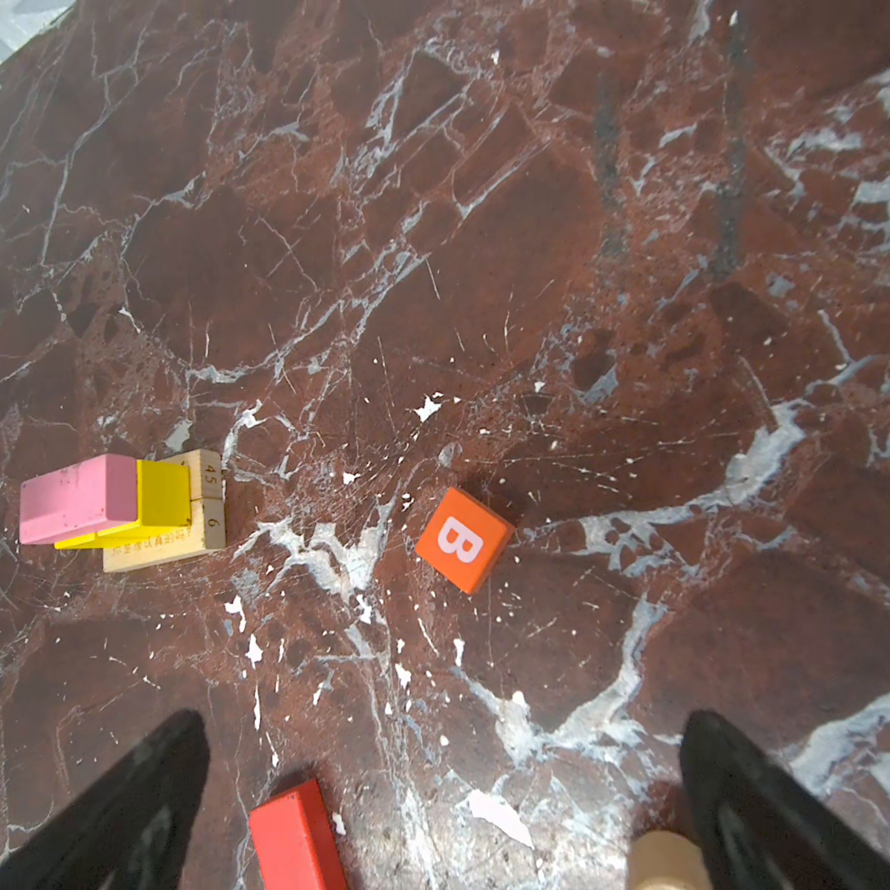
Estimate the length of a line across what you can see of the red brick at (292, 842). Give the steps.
True size ≈ 3.5 cm
Edges: (255, 853), (334, 832)
Apparent size = √((334 − 255)² + (853 − 832)²) = 82 px
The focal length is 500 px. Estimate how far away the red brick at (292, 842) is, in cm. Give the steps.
Depth = focal length × true size / apparent size = 500 × 3.5 / 82 = 21.3 cm
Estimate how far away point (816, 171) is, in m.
0.19
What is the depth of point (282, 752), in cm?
23.7
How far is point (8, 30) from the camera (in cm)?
44.3
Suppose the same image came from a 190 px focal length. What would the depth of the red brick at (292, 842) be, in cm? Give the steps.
Depth = focal length × true size / apparent size = 190 × 3.5 / 82 = 8.1 cm
